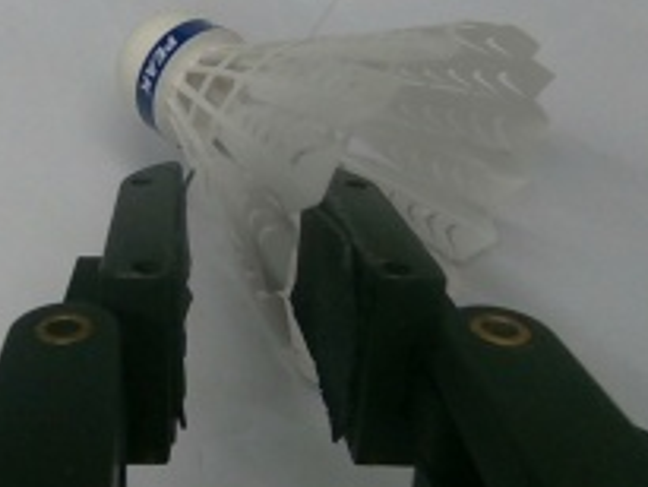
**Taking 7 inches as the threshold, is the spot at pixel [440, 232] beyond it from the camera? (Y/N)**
N

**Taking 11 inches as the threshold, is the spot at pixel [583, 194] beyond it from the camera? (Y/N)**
N

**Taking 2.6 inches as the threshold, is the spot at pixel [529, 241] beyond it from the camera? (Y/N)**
Y

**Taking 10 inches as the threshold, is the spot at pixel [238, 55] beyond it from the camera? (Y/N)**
N

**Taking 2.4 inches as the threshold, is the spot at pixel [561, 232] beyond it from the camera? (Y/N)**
Y

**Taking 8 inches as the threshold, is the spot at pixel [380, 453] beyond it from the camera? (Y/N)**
N

